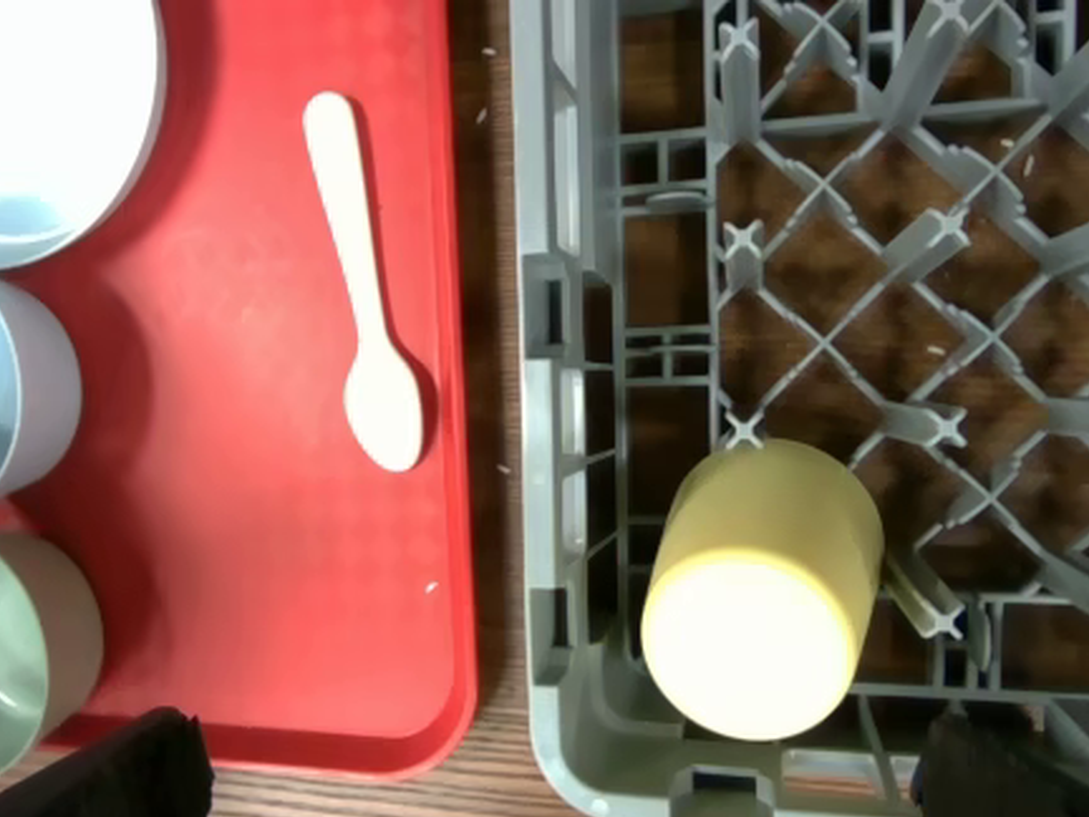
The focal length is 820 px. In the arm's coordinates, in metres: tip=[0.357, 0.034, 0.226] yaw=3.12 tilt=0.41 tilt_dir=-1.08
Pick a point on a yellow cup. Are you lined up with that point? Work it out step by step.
Yellow cup: at (762, 588)
Where the gripper would land: (663, 539)
Gap right in the picture ~ 0.027 m
Gap up in the picture ~ -0.008 m
Picture right, in the arm's axes = (cos(yaw), sin(yaw)) = (cos(3.12), sin(3.12)) = (-1.000, 0.022)
Picture up, in the arm's axes = (-sin(yaw), cos(yaw)) = (-0.022, -1.000)
Move = gap right * picture right + gap up * picture up = 0.027 * (-1.000, 0.022) + (-0.008) * (-0.022, -1.000) = (-0.027, 0.009) m
Target = tip + move = (0.357, 0.034) + (-0.027, 0.009) = (0.330, 0.043) m
Length of the move = sqrt((-0.027)**2 + 0.009**2) = 0.028 m
Lined up (within 0.02 m)? 0.028 >= 0.02, so no
